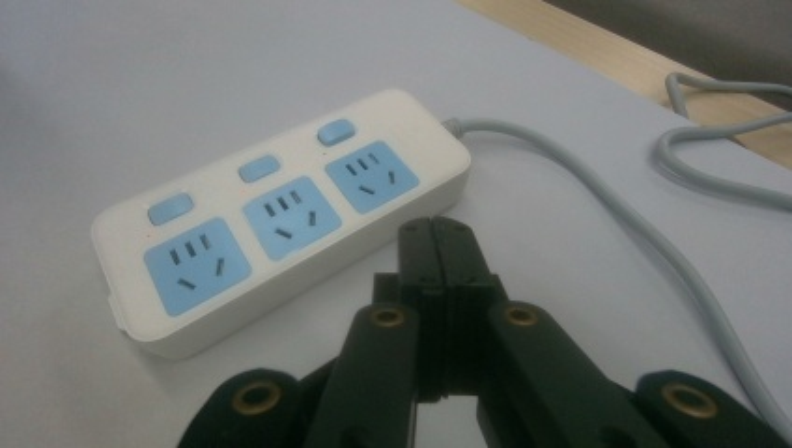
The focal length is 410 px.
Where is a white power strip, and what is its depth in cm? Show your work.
Position in the image: (215, 245)
Edges: (108, 299), (460, 143)
Apparent span = √((460 − 108)² + (299 − 143)²) = 385 px
Physical span ≈ 16.8 cm
Depth = focal length × physical span ÷ apparent span = 410 × 16.8 ÷ 385 = 17.9 cm
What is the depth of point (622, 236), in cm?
21.8
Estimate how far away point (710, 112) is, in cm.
30.5
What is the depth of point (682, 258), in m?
0.205
